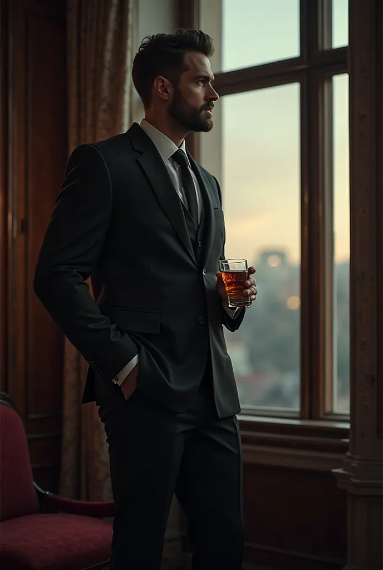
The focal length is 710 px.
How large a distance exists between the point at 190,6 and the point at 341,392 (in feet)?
6.80

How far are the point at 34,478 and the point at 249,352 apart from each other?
1223mm

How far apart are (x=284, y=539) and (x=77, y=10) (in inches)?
107

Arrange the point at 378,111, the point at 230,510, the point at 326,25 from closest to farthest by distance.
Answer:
the point at 230,510 < the point at 378,111 < the point at 326,25

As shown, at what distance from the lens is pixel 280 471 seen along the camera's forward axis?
3.18m

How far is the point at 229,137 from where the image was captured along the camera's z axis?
3.62 metres

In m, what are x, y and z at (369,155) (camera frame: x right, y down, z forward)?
(0.66, -0.48, 2.62)

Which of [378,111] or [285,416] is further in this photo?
[285,416]

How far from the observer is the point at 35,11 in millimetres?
3492

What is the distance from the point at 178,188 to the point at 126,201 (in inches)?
8.3

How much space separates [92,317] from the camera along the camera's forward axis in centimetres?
176

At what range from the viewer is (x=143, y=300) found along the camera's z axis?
1.85m

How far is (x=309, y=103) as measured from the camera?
328 centimetres

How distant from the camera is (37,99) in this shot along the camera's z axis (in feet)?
11.5

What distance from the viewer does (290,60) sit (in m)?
3.32

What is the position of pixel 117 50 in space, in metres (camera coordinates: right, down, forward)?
(-0.36, -1.14, 3.46)

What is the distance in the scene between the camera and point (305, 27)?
328 centimetres

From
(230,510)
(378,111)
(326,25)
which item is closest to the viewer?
(230,510)

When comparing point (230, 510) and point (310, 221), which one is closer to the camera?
point (230, 510)

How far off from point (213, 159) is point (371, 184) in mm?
1176

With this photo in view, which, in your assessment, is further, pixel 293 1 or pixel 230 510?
pixel 293 1

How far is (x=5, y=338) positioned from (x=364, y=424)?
5.60 feet

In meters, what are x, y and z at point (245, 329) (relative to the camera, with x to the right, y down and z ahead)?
(0.27, 0.22, 3.51)
